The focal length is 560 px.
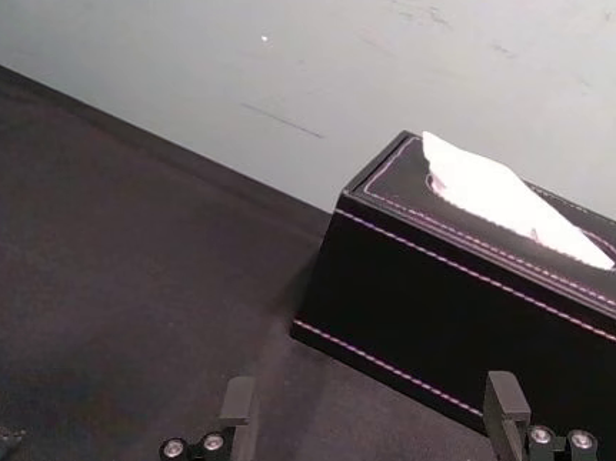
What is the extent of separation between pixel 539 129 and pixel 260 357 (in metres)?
0.447

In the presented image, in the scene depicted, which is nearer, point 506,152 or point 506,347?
point 506,347

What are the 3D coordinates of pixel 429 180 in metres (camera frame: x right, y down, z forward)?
(0.067, -0.028, 0.309)

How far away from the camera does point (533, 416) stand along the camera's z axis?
0.275 m

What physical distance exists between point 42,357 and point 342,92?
49.4 centimetres

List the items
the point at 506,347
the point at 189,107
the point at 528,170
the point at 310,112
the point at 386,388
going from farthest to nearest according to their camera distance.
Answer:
the point at 189,107, the point at 310,112, the point at 528,170, the point at 386,388, the point at 506,347

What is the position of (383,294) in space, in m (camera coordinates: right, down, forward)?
(0.038, 0.032, 0.281)

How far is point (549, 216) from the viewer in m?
0.290

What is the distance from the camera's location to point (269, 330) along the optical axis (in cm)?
31.7

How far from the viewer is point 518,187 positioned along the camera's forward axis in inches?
11.74

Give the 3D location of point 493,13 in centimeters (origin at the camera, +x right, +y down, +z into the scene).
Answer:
(19.4, -22.7, 57.1)

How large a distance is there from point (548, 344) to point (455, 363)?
0.047 metres

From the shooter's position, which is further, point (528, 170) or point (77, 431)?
point (528, 170)

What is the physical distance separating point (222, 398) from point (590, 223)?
0.231 meters

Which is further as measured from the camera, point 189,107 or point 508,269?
point 189,107

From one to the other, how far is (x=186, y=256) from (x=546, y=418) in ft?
0.726

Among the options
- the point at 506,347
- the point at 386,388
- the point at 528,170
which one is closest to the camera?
the point at 506,347

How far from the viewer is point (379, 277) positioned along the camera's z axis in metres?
0.278

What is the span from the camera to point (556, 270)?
26.0cm

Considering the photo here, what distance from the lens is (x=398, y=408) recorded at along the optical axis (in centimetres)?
29.3

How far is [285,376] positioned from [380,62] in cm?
44.9

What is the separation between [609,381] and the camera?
0.824ft

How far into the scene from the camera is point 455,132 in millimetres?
636
